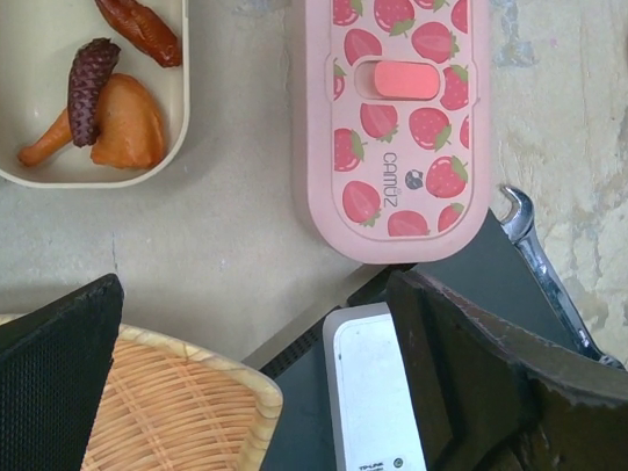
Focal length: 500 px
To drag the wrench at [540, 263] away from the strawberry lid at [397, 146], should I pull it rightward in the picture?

yes

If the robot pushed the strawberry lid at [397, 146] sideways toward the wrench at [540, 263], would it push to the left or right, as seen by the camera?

right

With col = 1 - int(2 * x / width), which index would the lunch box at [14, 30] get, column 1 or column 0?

column 1

